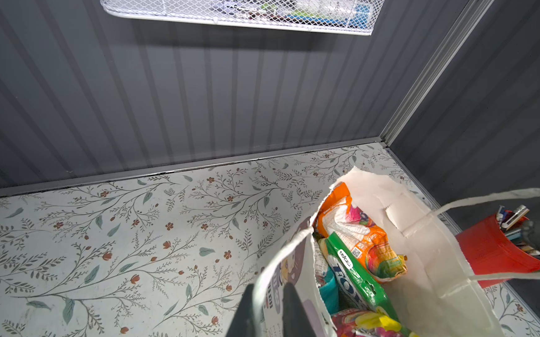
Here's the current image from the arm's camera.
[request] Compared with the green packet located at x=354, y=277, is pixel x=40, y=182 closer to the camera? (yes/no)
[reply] No
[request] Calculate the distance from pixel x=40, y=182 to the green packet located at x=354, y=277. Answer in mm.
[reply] Close to 702 mm.
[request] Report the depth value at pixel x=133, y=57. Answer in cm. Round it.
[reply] Looks like 39 cm.
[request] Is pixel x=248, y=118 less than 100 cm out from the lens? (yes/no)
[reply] Yes
